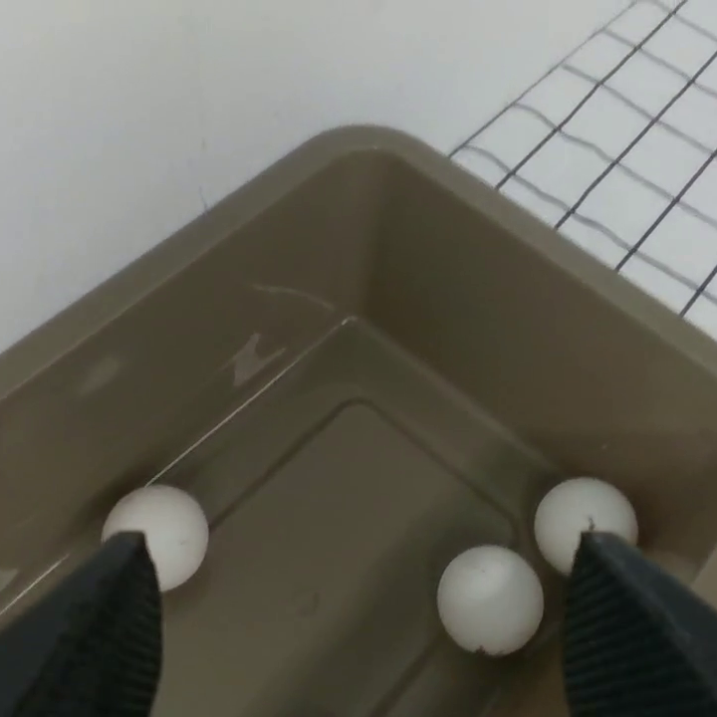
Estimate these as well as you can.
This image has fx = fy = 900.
- Tell me the width of the ball at (489,596) in the real world. (Unit: millimeters) No need to be exact.
- ~40 millimetres.
